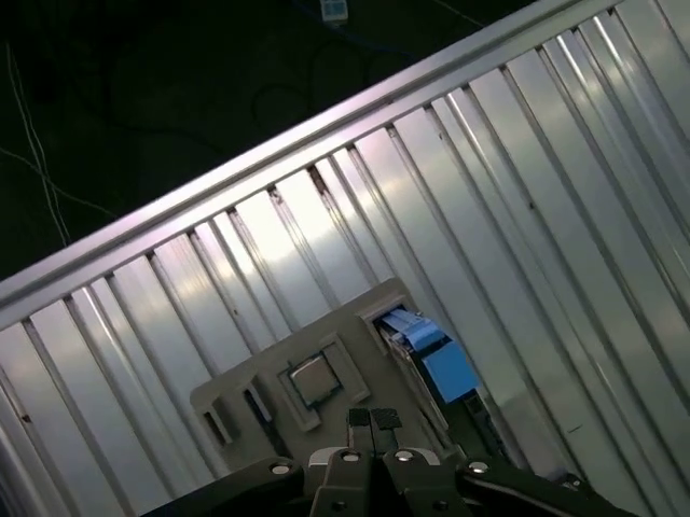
estimated depth of point (622, 359) (cm): 38.5
point (122, 131) vs point (363, 148) nearer: point (363, 148)
range to point (618, 125) (cm): 39.4
further back: point (190, 368) or point (98, 196): point (98, 196)
estimated 3D distance, point (363, 148) to point (622, 359) (cm): 30.3
distance from camera to point (525, 267) (cm): 38.5
